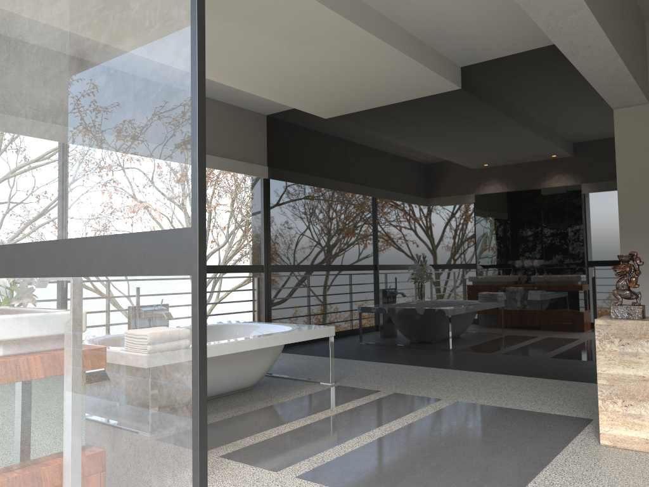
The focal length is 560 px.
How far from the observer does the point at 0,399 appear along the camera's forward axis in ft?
7.90

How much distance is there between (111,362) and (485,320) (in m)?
3.91

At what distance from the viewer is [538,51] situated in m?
5.15

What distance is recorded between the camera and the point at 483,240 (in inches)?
213

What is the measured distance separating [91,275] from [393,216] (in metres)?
4.90

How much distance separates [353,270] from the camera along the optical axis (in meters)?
6.30

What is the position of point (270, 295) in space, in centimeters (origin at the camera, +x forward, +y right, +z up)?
(704, -67, -72)

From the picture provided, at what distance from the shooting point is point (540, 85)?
5.13m

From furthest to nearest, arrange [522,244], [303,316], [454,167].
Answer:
[303,316] > [454,167] > [522,244]

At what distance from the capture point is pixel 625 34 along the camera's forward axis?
3770mm

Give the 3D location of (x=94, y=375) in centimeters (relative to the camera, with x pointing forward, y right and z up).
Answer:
(188, -77, -46)

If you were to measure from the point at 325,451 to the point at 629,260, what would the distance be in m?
2.02

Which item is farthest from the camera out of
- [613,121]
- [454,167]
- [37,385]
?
[454,167]

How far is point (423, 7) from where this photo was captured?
14.2 feet

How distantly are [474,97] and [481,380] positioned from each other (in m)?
2.69

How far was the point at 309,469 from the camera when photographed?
2822 millimetres

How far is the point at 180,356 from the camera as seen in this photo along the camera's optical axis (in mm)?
2236

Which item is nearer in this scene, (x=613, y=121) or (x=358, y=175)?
(x=613, y=121)

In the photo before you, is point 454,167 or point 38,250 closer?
point 38,250

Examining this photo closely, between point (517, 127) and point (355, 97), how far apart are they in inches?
65.1

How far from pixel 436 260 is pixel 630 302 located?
1.77 metres

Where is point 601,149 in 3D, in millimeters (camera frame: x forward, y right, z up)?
(4806, 2366, 757)

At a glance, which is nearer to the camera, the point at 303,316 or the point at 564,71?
the point at 564,71
